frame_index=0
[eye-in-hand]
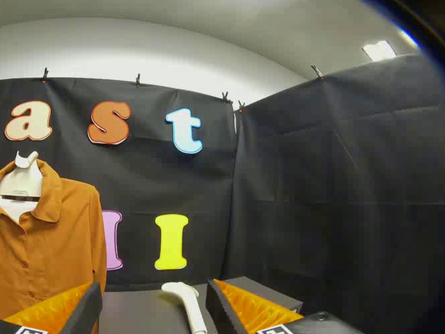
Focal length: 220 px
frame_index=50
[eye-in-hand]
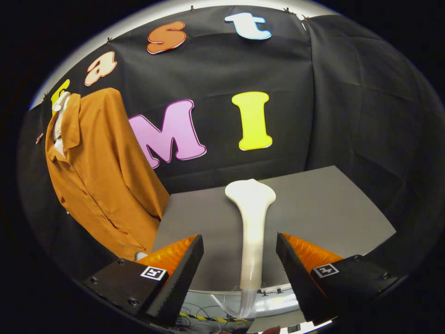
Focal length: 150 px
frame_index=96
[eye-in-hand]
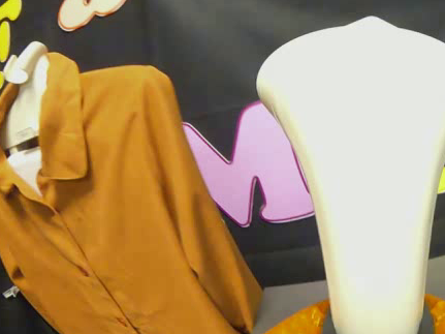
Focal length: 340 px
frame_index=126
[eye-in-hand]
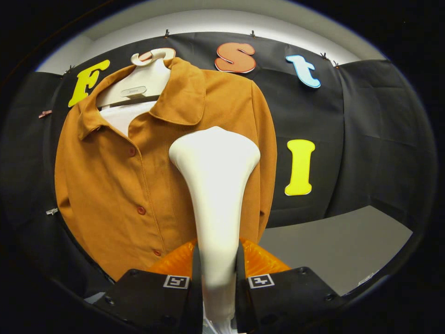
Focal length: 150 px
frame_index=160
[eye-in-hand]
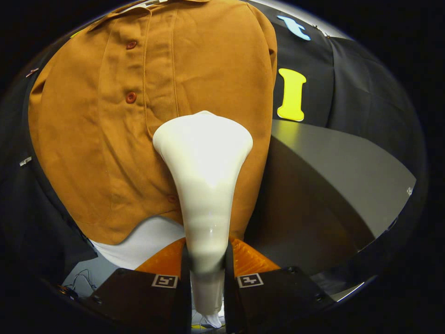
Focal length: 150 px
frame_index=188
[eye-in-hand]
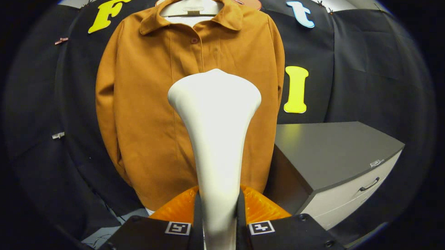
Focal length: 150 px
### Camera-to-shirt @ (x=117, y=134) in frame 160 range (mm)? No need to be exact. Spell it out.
one hundred fifty-one millimetres

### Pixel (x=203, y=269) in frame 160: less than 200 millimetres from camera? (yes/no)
yes

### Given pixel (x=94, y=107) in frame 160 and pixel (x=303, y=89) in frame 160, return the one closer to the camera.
pixel (x=94, y=107) in frame 160

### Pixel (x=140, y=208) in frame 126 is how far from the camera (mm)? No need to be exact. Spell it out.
one hundred ninety-nine millimetres

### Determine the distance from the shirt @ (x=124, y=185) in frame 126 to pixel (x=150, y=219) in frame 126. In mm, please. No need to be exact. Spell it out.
seventy-three millimetres

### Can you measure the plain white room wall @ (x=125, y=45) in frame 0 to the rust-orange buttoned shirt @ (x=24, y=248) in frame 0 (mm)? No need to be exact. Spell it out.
one thousand five hundred twenty-five millimetres

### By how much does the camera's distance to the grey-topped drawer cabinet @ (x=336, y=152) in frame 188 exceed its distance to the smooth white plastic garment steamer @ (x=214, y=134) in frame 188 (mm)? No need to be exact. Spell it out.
one hundred forty-seven millimetres

